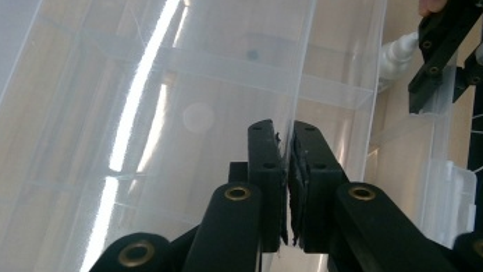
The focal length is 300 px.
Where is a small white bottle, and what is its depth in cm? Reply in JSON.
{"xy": [397, 50], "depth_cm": 24.7}
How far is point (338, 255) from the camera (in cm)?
7.9
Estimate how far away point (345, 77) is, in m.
0.32
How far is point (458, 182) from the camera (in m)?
0.23
